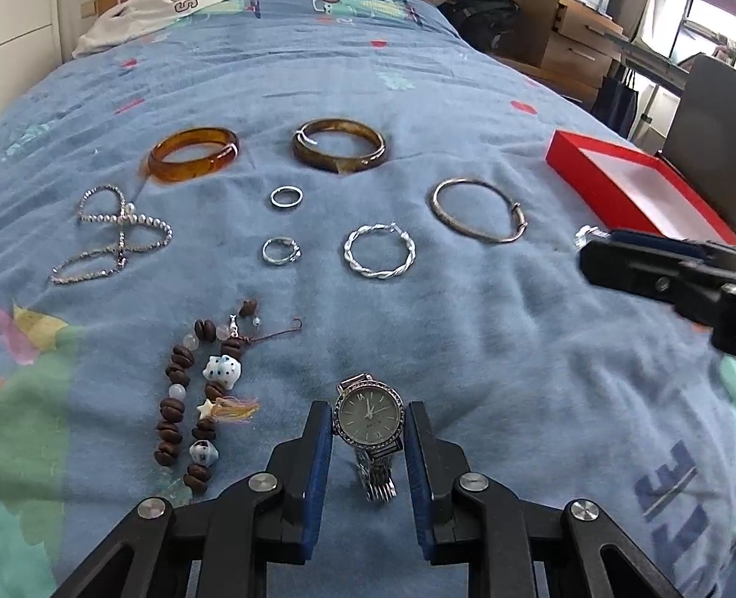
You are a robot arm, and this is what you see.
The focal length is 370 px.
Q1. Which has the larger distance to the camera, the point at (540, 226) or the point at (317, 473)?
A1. point at (540, 226)

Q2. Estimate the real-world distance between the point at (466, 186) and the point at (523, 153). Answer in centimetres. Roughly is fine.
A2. 13

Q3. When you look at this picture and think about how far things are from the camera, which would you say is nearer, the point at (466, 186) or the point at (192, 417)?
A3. point at (192, 417)

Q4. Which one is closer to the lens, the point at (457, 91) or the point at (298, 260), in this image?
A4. point at (298, 260)

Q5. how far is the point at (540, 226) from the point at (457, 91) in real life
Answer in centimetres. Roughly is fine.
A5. 33

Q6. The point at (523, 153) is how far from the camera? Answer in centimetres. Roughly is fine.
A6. 33

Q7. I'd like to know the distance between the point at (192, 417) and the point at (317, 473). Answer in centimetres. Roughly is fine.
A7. 8

